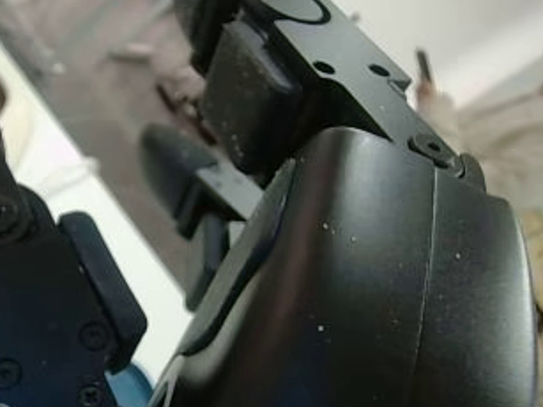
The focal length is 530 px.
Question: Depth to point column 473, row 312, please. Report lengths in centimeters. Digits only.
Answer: 7.1

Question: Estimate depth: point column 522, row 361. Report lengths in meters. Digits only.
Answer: 0.071

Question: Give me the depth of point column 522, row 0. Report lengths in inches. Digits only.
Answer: 123.1

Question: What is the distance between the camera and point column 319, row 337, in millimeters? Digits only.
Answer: 62

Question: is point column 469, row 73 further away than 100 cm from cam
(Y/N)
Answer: Y

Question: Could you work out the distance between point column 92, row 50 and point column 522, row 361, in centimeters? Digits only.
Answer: 335.0

